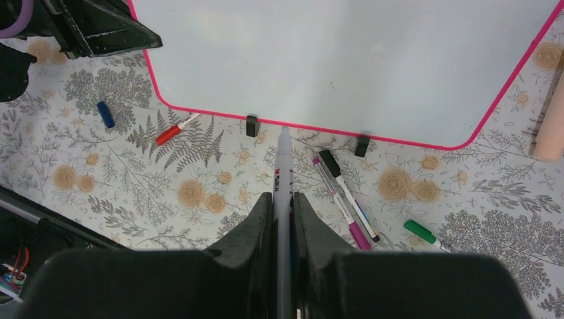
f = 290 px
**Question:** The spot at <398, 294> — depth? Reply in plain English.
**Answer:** Along the camera's viewing axis, the spot at <398, 294> is 2.8 cm out.

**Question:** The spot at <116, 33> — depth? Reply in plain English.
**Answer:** Along the camera's viewing axis, the spot at <116, 33> is 32.8 cm out.

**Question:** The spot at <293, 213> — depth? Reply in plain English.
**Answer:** Along the camera's viewing axis, the spot at <293, 213> is 10.8 cm out.

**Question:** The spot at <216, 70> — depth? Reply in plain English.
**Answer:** Along the camera's viewing axis, the spot at <216, 70> is 35.6 cm out.

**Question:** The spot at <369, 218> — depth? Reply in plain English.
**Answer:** Along the camera's viewing axis, the spot at <369, 218> is 39.0 cm out.

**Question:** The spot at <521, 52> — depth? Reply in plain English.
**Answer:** Along the camera's viewing axis, the spot at <521, 52> is 26.3 cm out.

